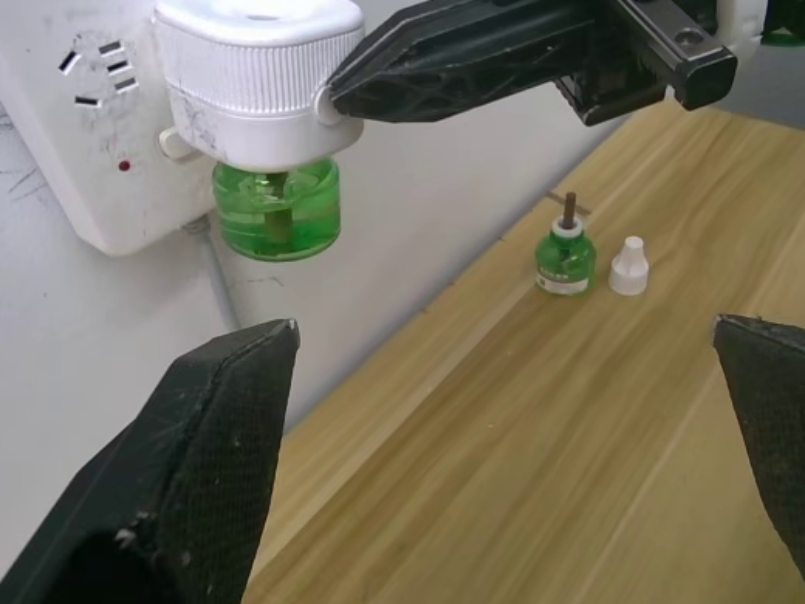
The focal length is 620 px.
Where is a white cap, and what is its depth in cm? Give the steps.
Position in the image: (629, 274)
Edge pixels: (630, 237), (630, 295)
Size in pixels = 295 - 237 = 58 px
Actual size ~ 4.2 cm
Distance = focal length * actual size / size in pixels = 620 * 4.2 / 58 = 44.9 cm
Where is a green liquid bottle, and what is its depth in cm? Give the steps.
Position in the image: (277, 216)
Edge pixels: (220, 215), (339, 208)
Size in pixels = sqrt((339 - 220)**2 + (215 - 208)**2) = 119 px
Actual size ~ 3.9 cm
Distance = focal length * actual size / size in pixels = 620 * 3.9 / 119 = 20.3 cm
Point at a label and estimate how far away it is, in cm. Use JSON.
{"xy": [556, 287], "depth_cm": 43.7}
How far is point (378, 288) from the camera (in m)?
0.406
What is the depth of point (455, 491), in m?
0.338
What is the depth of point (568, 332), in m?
0.417
